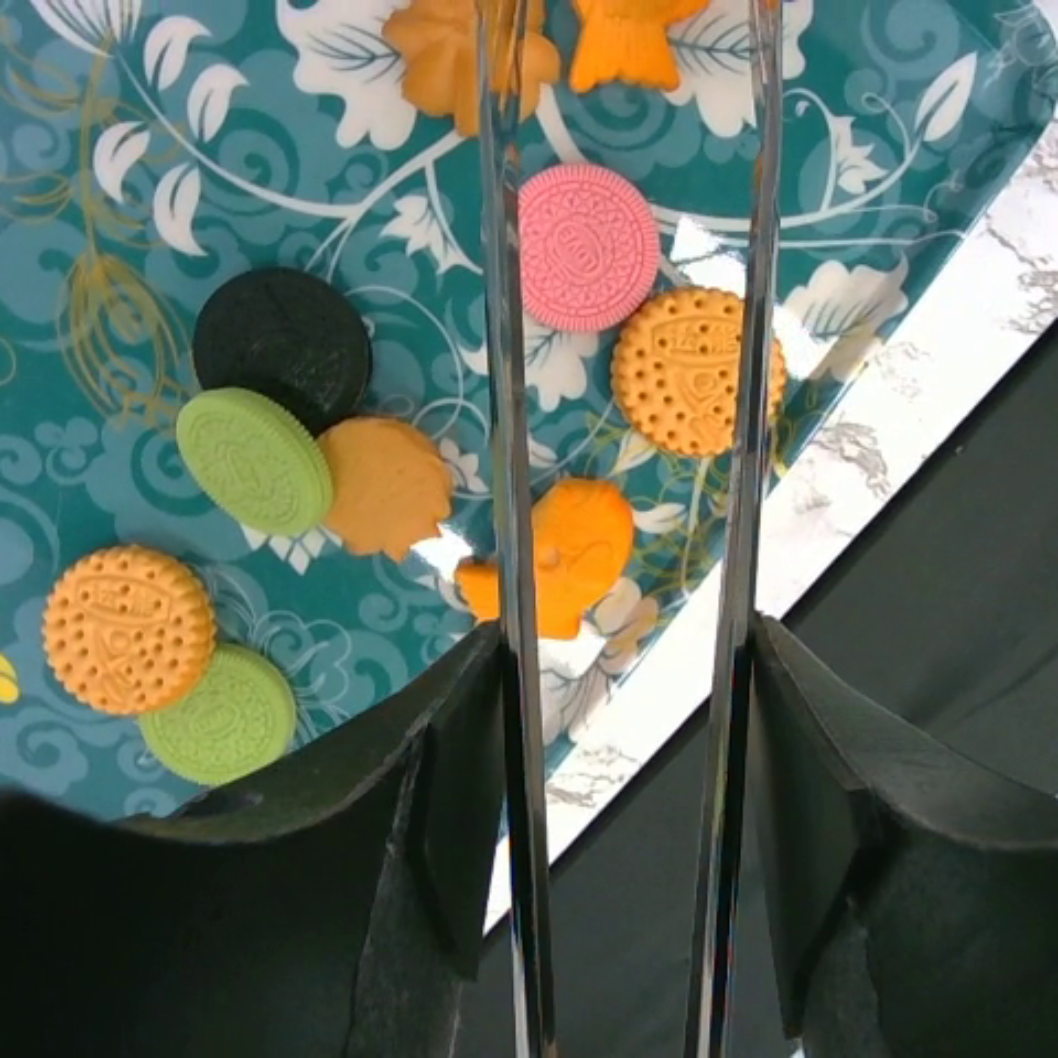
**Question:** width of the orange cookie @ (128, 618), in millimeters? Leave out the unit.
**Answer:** 50

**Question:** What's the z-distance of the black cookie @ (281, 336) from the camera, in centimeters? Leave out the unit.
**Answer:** 22.7

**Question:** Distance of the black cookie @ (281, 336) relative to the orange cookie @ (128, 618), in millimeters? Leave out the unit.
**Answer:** 91

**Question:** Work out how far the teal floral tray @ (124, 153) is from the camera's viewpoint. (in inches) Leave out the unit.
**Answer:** 8.9

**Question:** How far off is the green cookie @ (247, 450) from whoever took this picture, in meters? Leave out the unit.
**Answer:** 0.223

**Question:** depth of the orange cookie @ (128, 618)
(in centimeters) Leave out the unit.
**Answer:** 24.0

